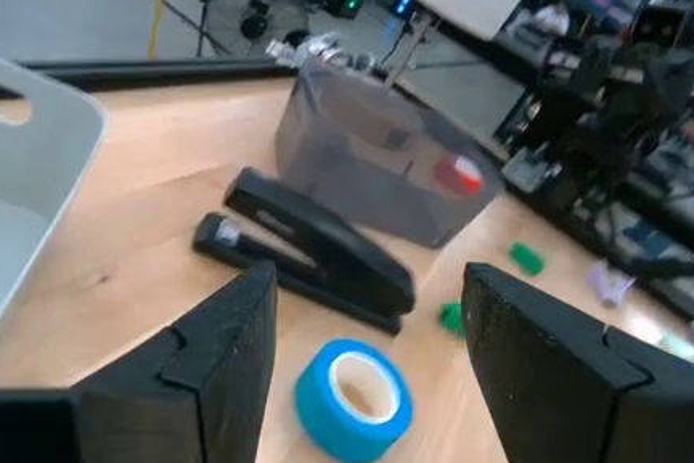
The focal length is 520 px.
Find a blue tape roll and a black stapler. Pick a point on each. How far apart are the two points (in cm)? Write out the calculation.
Blue tape roll: at (368, 420), depth ≈ 26.4 cm
Black stapler: at (357, 280), depth ≈ 34.7 cm
Gap in the image plane ≈ 5.7 cm
Depth gap = 34.7 - 26.4 = 8.3 cm
Distance = √(gap in the image plane² + depth gap²) = √(5.7² + 8.3²) = 10.1 cm
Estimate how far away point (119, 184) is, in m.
0.353
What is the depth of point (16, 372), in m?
0.224
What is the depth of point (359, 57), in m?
0.764
